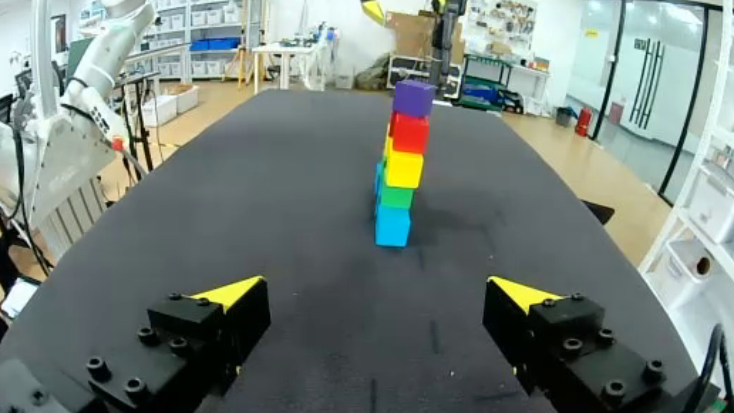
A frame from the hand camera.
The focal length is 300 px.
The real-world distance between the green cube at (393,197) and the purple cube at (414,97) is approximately 4 inches.
